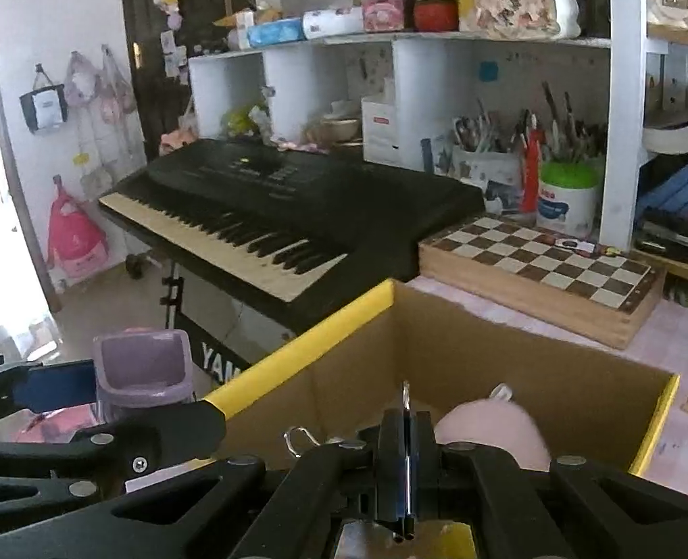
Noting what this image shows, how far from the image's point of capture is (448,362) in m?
0.40

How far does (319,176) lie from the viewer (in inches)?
34.99

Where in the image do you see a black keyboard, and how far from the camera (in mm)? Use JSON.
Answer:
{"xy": [286, 219], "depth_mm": 798}

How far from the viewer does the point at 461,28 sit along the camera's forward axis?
67.3cm

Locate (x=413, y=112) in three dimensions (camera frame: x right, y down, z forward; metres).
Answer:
(0.118, -0.298, 0.861)

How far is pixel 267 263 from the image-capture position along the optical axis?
70.7cm

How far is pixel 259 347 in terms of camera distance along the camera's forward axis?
62.74 inches

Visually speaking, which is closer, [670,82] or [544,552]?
[544,552]

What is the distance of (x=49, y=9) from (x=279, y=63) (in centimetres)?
168.4

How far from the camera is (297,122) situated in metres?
1.16

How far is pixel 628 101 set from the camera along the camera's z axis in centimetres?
49.1

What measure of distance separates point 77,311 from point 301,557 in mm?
2601

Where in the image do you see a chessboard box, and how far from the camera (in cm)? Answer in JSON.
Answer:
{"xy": [543, 273], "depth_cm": 53.3}

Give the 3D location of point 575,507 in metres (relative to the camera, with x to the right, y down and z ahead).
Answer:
(0.035, 0.035, 0.066)

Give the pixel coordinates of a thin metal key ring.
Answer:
[405, 395]

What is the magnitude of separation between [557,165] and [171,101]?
1.81 m

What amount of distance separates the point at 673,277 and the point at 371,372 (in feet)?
1.40

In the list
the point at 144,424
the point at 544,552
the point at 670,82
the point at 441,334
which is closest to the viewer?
the point at 544,552

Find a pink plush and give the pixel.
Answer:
[492, 432]

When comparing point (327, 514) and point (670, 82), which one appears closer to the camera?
point (327, 514)

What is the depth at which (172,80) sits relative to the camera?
195.5 centimetres
